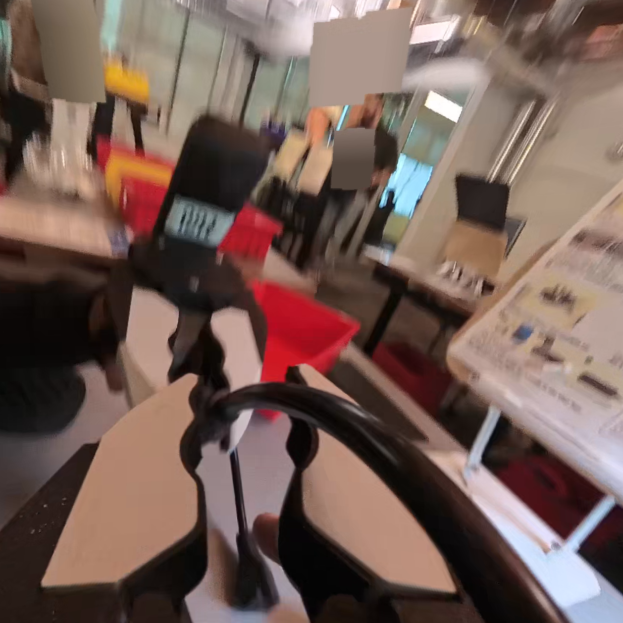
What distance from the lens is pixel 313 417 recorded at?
0.093m

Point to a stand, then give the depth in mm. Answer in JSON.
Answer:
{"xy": [594, 324], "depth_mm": 511}

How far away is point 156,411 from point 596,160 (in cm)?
571.2

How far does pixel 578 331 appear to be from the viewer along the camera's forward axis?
51.6 cm

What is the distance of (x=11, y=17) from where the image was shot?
2.335 m

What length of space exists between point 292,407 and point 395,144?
4.457 m

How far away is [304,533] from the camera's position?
0.207 ft

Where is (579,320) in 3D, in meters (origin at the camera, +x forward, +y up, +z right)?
(0.521, -0.018, 0.298)

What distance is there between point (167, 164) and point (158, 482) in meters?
1.864

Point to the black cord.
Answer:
[316, 403]

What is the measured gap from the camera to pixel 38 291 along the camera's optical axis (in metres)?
0.324

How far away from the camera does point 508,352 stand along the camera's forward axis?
54.5 centimetres

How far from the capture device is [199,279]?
0.241 metres

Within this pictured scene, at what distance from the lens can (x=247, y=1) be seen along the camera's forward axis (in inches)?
197.27

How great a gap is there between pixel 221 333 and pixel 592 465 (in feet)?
1.344

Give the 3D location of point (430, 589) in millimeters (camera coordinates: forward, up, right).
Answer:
(60, -43, 18)

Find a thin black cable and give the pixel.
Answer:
(239, 493)
